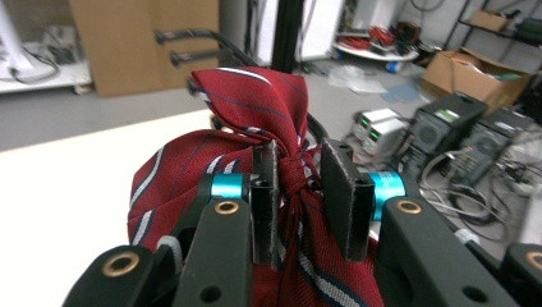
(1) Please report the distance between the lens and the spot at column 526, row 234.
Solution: 3.7 feet
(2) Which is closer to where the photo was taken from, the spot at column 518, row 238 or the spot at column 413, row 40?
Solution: The spot at column 518, row 238
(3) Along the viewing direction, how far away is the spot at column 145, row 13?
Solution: 4.7 feet
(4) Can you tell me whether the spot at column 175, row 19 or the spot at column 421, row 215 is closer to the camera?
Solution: The spot at column 421, row 215
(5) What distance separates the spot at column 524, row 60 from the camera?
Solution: 7.5 feet
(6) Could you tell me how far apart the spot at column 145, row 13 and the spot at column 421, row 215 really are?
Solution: 5.6 feet
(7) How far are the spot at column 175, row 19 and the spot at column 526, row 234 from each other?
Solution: 6.3 feet
